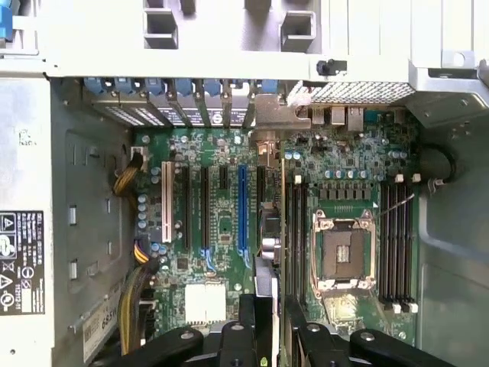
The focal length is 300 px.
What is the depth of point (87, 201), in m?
0.231
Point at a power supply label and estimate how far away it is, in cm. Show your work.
Position in the image: (21, 227)
Edge pixels: (22, 211), (22, 314)
Span in pixels = 314 - 211 = 103 px
Real span ≈ 6.3 cm
Depth = focal length × real span / span in pixels = 300 × 6.3 / 103 = 18.3 cm
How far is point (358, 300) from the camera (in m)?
0.344
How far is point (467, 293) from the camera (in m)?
0.279
